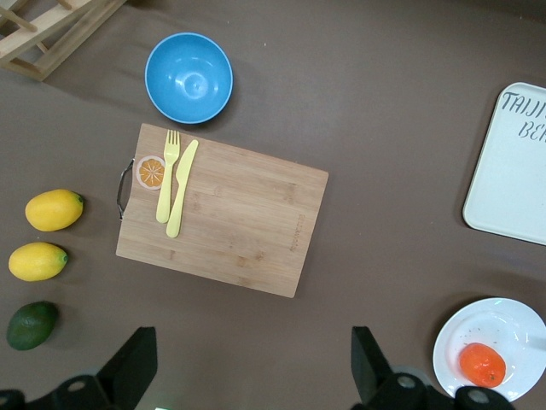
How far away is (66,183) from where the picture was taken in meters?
0.577

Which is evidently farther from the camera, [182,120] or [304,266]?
[304,266]

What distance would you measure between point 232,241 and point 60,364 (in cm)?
41.3

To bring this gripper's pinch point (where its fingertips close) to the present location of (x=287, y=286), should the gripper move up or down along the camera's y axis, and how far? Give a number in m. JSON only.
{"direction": "down", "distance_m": 0.081}

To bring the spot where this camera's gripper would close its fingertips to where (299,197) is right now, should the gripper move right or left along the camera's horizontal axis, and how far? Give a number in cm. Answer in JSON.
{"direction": "right", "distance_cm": 5.2}

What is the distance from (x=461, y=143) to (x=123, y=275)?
2.166 feet

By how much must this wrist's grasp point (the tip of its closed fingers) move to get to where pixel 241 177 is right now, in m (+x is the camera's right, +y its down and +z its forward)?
(-0.049, -0.116, 0.408)

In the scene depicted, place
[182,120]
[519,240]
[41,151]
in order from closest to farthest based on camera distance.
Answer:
1. [182,120]
2. [41,151]
3. [519,240]

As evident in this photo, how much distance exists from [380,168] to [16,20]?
1.926ft

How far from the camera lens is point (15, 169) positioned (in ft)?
1.873

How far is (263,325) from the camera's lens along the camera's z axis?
24.76 inches

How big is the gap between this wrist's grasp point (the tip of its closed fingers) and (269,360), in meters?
0.531

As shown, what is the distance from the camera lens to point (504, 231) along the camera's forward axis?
61.7cm

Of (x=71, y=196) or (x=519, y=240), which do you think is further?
(x=519, y=240)

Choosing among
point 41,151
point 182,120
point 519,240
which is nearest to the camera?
point 182,120

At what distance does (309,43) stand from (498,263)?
21.27 inches

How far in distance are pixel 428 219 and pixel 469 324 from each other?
23.0 cm

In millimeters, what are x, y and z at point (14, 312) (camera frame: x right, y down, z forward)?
(-486, 193, 609)

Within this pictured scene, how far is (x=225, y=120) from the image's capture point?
1.874 feet

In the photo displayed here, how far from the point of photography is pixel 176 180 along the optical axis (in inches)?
22.35

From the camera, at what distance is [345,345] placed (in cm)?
64.2

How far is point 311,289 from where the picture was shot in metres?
0.622

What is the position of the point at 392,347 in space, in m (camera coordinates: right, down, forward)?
(0.228, 0.273, 0.647)

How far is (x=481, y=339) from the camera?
650 mm

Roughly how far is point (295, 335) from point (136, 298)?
309 millimetres

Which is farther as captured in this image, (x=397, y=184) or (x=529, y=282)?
(x=529, y=282)

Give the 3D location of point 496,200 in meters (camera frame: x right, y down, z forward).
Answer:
(0.408, -0.015, 0.608)
